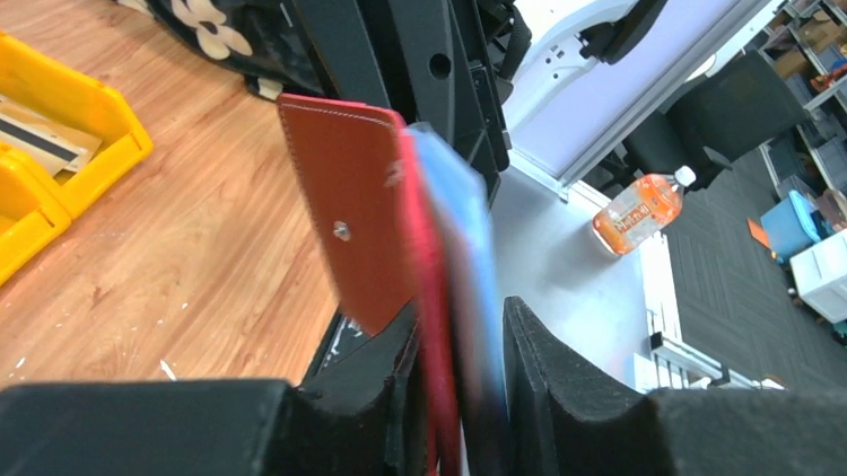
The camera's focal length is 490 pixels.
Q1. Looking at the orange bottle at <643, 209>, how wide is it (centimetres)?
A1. 9cm

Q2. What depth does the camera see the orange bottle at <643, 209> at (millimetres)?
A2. 859mm

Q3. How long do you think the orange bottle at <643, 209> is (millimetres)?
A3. 204mm

